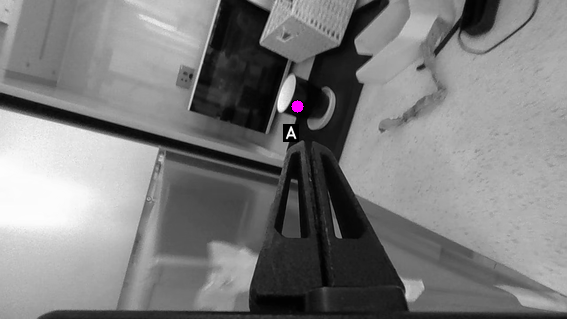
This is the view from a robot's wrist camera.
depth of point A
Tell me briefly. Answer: 70.5cm.
